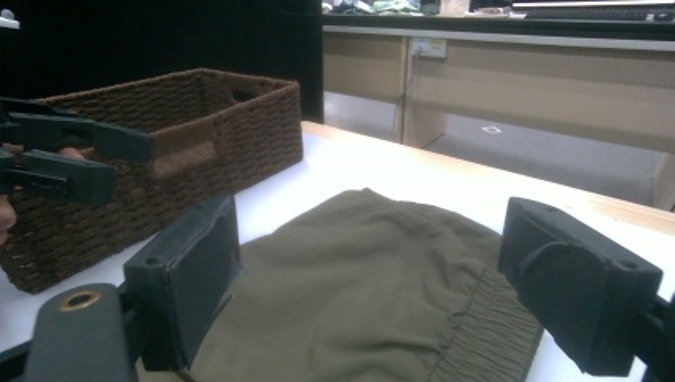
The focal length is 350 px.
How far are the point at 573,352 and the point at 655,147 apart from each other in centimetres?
171.1

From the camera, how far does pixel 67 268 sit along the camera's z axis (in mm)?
342

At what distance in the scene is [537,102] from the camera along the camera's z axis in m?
1.480

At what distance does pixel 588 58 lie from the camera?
4.250 feet

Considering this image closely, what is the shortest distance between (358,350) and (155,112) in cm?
55.0

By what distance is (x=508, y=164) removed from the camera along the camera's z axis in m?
2.002

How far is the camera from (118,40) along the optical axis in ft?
3.627

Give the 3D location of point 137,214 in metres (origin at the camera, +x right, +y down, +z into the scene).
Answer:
(-0.220, 0.026, 0.381)

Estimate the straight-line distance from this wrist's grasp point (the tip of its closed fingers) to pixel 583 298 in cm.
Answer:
6.4

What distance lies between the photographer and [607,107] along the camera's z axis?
1.332m

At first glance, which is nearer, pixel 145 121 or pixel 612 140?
pixel 145 121

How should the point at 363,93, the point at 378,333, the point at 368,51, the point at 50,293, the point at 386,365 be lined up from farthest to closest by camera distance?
the point at 363,93 > the point at 368,51 > the point at 50,293 > the point at 378,333 > the point at 386,365

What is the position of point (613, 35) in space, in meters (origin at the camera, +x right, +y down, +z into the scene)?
(0.925, -0.519, 1.148)

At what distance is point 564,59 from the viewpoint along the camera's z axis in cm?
134.6

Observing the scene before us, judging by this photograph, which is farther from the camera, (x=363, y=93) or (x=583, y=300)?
(x=363, y=93)

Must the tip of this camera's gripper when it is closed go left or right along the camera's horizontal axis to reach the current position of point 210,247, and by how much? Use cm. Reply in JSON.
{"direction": "left", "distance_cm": 3.8}

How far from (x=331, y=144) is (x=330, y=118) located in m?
2.142

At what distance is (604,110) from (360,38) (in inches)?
46.62

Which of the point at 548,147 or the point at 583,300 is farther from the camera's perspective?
the point at 548,147

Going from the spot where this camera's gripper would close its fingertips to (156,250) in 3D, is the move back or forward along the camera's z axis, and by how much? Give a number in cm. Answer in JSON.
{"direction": "back", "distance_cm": 4.3}

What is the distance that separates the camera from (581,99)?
1373 mm

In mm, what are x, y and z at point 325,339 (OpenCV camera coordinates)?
(-8, 111, 256)

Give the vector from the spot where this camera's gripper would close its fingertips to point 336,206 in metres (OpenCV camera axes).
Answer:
(-0.009, 0.011, 0.282)

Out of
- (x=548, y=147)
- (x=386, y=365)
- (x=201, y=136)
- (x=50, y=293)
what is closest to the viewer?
(x=386, y=365)

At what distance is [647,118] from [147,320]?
1724 mm

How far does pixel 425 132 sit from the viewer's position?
2177 millimetres

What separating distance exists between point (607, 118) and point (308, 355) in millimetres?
1596
